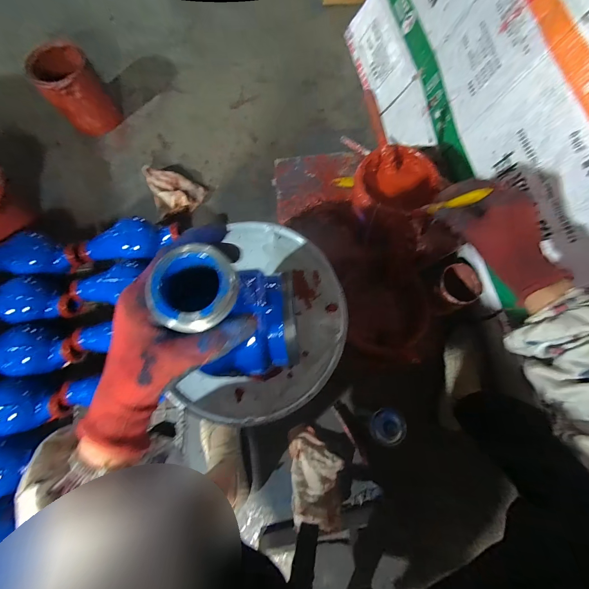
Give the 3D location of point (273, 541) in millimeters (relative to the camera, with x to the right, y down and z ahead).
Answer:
(-44, 518, 597)

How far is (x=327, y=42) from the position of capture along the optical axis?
3.579 feet

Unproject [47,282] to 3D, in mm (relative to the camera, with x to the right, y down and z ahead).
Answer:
(-630, -30, 729)

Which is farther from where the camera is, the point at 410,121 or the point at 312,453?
the point at 410,121

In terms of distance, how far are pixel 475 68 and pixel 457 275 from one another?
0.431m

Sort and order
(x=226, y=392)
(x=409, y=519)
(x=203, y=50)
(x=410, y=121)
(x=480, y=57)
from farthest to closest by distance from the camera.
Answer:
(x=203, y=50) > (x=410, y=121) > (x=409, y=519) > (x=480, y=57) > (x=226, y=392)

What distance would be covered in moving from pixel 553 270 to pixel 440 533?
64.0 centimetres

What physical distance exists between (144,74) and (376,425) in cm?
131.0

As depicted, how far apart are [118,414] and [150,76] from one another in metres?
1.234

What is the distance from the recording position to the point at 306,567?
1.250 feet

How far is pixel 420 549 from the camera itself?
0.617 meters

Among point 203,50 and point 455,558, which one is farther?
point 203,50

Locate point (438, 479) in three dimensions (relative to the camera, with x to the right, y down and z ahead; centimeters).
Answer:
(33.2, 42.8, 66.0)

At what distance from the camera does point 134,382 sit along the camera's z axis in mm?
195

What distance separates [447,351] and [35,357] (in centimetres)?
98.3

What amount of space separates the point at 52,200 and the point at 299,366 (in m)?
0.964

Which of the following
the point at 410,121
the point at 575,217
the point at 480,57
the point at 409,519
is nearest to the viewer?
the point at 575,217

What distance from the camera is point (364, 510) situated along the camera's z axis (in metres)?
0.623

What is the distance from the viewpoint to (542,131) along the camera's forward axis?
479 mm

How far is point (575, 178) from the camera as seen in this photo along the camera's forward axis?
448 mm

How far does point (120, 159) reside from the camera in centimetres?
84.4

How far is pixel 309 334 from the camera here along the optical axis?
0.415 metres

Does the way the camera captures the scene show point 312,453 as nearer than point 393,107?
Yes
